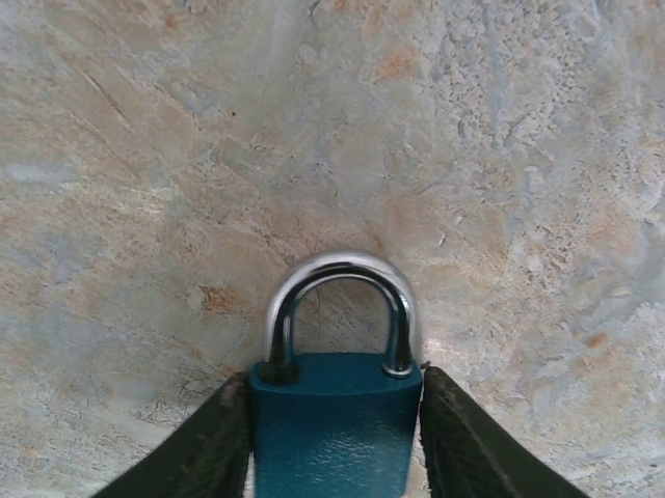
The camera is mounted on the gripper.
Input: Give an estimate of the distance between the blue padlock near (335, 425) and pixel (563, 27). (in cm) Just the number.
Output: 9.0
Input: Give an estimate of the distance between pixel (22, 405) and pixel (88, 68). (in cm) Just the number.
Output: 7.6
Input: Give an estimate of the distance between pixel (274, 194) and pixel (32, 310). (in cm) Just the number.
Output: 5.6
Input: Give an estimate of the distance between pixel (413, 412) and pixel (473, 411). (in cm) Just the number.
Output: 2.1
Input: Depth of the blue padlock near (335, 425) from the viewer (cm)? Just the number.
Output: 8.6
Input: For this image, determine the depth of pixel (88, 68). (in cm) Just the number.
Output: 7.0
